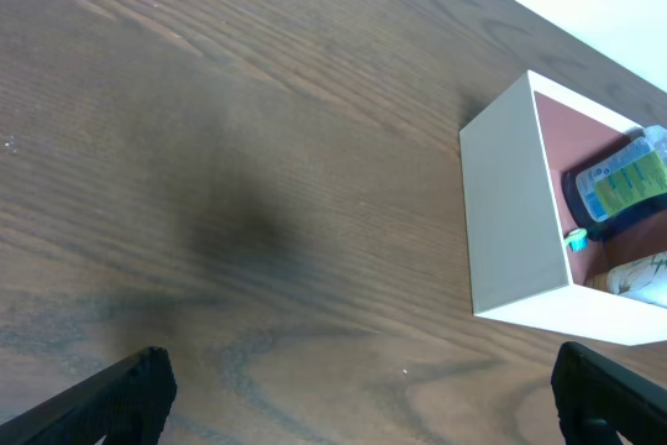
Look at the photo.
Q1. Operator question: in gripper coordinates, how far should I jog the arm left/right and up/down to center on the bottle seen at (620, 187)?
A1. right by 25.2 cm / down by 6.3 cm

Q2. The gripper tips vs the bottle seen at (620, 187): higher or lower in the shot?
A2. lower

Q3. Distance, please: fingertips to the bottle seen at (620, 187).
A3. 38.3 cm

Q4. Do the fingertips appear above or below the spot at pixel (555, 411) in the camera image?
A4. above

